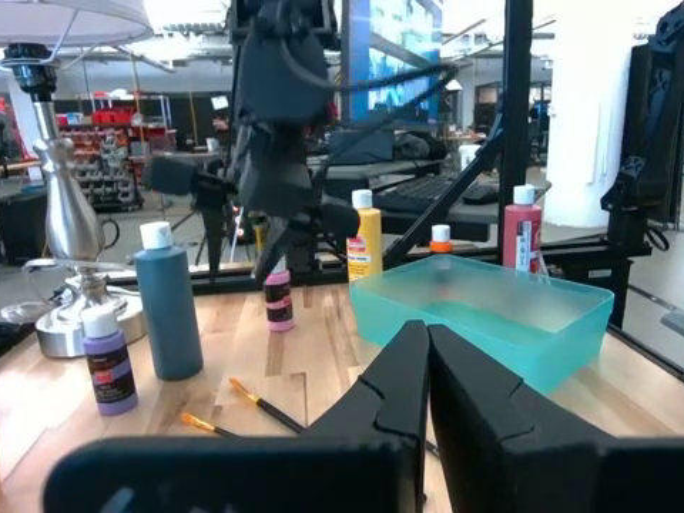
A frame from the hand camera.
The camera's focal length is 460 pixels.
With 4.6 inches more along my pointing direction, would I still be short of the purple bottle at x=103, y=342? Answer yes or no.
Yes.
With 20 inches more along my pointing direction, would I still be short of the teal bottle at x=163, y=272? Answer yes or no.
No.
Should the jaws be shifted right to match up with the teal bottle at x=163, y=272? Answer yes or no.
No.
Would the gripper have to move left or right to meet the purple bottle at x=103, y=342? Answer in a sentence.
The side of the gripper that the purple bottle at x=103, y=342 is on is the left.
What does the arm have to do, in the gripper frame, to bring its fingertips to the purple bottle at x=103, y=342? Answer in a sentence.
The fingertips will meet the purple bottle at x=103, y=342 after a gripper-frame move of 10.5 inches to the left, 6.2 inches down and 10.6 inches forward.
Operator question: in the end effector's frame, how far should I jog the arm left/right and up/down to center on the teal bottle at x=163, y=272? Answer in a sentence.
To line the gripper up with the teal bottle at x=163, y=272 in its own frame, it should move 9.2 inches to the left and 4.4 inches down.
